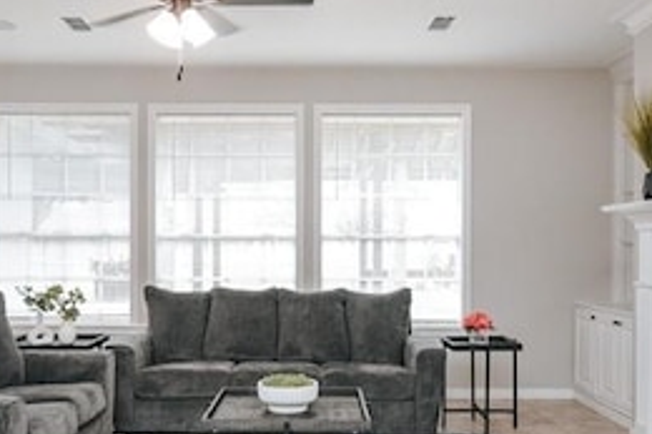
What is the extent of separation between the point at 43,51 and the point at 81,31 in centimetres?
74

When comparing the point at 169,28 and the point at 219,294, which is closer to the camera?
the point at 169,28

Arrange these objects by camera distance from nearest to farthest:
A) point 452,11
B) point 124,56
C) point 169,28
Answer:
point 169,28 → point 452,11 → point 124,56

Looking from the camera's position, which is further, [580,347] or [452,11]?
[580,347]

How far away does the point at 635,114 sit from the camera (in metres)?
5.48

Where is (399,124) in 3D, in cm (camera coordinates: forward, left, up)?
(735, -59, 77)

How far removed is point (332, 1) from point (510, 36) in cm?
161

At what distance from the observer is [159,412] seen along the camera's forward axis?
18.3ft

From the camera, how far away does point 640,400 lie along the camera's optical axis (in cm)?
533

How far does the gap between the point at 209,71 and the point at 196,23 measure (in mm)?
2953

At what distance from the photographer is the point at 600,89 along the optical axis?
24.5 feet

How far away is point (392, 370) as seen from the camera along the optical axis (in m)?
5.70

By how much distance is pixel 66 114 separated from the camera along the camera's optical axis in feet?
23.2

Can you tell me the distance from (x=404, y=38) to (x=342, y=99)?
1053 mm

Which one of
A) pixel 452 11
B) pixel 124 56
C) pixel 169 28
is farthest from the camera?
pixel 124 56

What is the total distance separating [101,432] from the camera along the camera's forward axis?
4.81 m

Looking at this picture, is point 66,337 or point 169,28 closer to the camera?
point 169,28

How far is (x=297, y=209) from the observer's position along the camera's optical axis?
7.15m

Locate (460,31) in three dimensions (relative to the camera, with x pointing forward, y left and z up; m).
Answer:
(6.18, -0.90, 1.28)

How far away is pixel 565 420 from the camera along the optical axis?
20.8 ft

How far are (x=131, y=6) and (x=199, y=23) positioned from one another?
141cm

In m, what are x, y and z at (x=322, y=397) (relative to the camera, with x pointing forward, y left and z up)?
(4.82, 0.03, -1.03)

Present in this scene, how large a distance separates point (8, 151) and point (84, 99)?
78 cm
